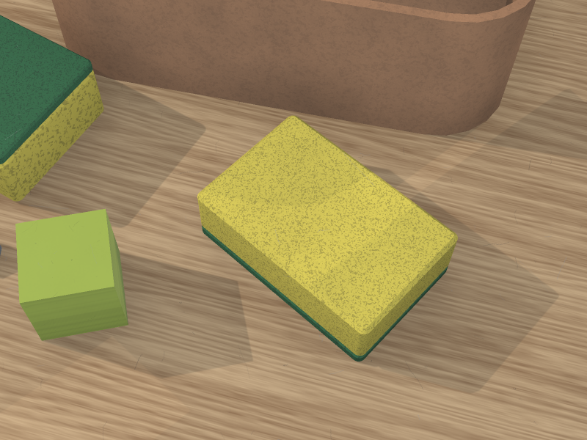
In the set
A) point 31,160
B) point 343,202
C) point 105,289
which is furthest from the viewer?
point 31,160

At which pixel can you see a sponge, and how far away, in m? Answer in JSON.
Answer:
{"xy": [326, 235], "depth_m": 0.394}

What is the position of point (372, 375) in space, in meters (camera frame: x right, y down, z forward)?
(0.036, 0.071, 0.396)

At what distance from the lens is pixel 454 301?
416 mm

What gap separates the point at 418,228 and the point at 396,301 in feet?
0.128

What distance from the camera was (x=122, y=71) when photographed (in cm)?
47.7

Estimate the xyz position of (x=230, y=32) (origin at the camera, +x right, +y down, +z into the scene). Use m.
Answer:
(-0.032, -0.094, 0.432)

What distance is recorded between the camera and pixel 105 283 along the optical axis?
0.373 metres

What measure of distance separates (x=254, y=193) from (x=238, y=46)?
83 mm

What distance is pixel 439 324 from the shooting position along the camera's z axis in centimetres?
40.9

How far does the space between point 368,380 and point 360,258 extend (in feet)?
0.186

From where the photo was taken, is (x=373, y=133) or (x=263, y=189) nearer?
(x=263, y=189)

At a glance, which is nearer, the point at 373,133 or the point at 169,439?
the point at 169,439

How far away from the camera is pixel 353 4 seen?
1.309 feet

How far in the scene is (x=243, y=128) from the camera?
18.43 inches

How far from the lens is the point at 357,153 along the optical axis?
0.460m

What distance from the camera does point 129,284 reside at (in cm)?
41.8

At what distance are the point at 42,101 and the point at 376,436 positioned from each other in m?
0.227
